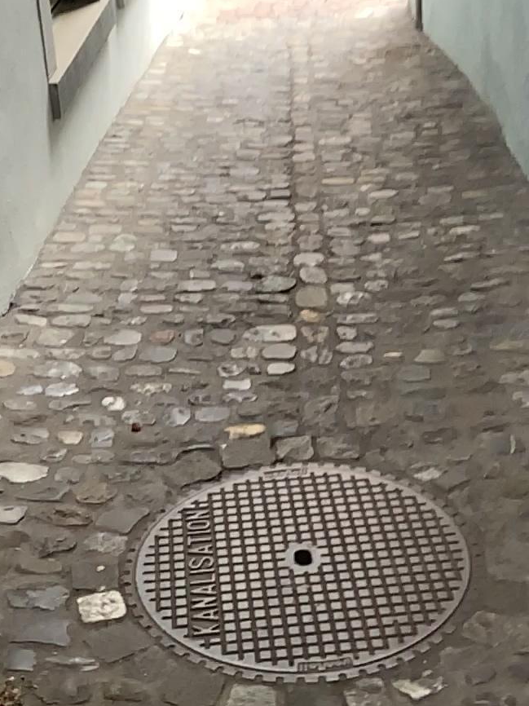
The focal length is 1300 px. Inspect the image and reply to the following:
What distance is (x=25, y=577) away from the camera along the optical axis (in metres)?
2.69

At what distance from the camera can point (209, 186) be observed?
4.64 meters

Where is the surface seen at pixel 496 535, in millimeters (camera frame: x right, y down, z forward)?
(480, 372, 2753)

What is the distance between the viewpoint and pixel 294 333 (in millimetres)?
3632

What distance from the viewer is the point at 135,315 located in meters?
3.75

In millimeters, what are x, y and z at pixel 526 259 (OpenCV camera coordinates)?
(794, -280, 3912)

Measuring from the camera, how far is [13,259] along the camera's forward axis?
3.94 m

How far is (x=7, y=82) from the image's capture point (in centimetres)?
380

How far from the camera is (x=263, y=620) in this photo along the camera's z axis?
2568mm

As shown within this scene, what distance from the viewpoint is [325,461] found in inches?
121

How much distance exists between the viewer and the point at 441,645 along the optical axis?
97.3 inches
